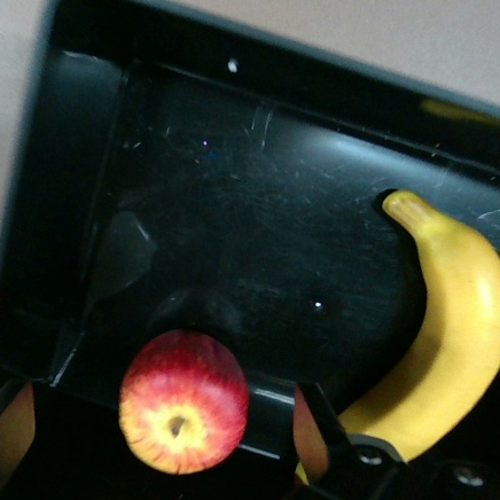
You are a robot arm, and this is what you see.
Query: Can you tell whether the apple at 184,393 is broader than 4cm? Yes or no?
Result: Yes
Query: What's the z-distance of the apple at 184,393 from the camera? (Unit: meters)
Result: Approximately 0.221m.
